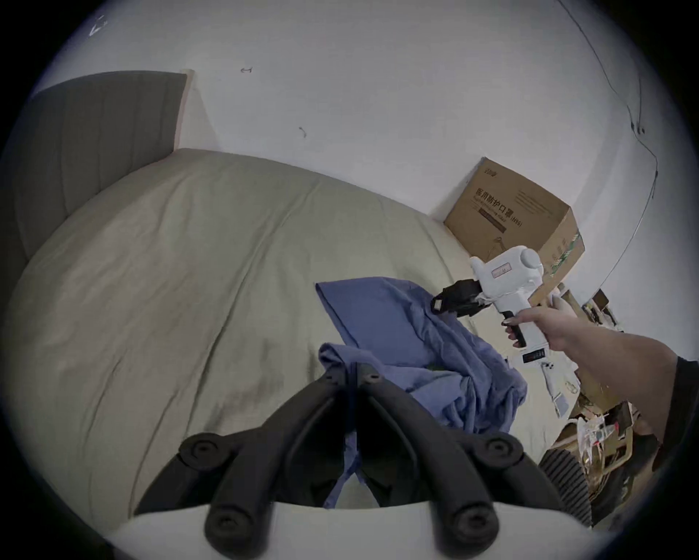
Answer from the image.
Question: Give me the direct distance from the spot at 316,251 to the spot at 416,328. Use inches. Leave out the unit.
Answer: 9.4

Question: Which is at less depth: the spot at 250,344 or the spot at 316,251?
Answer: spot at 250,344

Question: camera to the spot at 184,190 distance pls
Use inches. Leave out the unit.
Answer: 14.9

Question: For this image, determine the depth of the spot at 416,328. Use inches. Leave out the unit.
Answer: 13.6

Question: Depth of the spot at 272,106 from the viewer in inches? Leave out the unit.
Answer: 24.5

